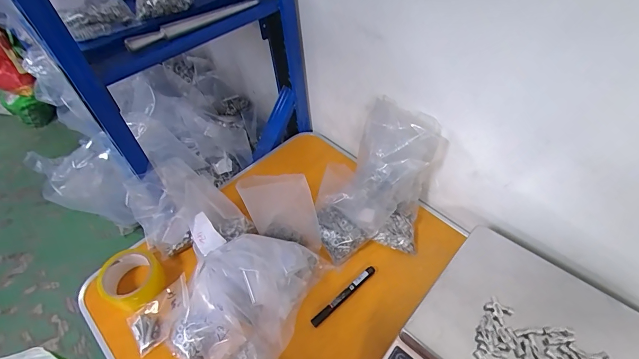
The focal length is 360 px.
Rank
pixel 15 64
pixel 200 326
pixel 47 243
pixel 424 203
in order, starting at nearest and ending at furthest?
pixel 200 326 → pixel 424 203 → pixel 47 243 → pixel 15 64

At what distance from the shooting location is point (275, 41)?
0.722 m

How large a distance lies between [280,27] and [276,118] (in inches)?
9.25

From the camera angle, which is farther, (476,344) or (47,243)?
(47,243)

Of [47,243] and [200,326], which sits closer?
[200,326]

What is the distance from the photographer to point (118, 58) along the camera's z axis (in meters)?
0.535

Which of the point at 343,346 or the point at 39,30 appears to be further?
the point at 343,346

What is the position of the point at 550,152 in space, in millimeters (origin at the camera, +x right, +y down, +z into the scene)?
(304, -36, 471)

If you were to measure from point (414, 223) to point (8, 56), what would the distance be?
2.077 m

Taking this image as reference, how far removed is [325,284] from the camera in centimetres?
63.6

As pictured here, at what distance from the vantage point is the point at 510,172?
1.765 feet

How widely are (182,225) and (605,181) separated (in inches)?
25.98

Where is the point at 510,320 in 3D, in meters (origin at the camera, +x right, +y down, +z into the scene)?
(0.255, 0.188, 0.479)

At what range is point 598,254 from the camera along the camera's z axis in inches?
19.83

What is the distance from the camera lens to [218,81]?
40.29 inches

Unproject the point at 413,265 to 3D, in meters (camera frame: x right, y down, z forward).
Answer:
(0.172, 0.158, 0.656)

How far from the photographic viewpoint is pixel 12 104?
1868mm

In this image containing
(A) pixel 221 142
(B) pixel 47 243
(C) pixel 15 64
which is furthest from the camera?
(C) pixel 15 64

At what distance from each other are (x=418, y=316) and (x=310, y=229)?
0.815ft

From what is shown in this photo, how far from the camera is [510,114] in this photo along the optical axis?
49.0 cm

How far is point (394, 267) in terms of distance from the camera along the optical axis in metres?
0.652

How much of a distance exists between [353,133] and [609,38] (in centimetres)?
53.9

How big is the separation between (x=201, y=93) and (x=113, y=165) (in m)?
0.426
